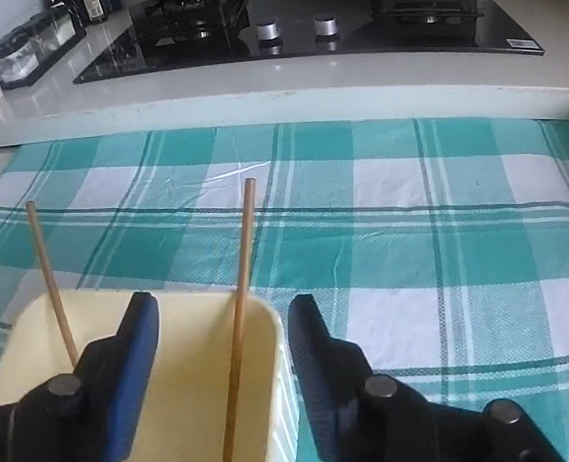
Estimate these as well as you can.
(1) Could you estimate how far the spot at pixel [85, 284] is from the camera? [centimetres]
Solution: 40.1 cm
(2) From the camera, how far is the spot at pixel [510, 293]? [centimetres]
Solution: 33.7 cm
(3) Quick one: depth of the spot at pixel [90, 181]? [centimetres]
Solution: 52.1 cm
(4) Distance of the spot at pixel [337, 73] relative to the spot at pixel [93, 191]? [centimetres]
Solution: 35.0 cm
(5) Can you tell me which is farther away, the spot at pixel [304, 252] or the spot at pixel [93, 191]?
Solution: The spot at pixel [93, 191]
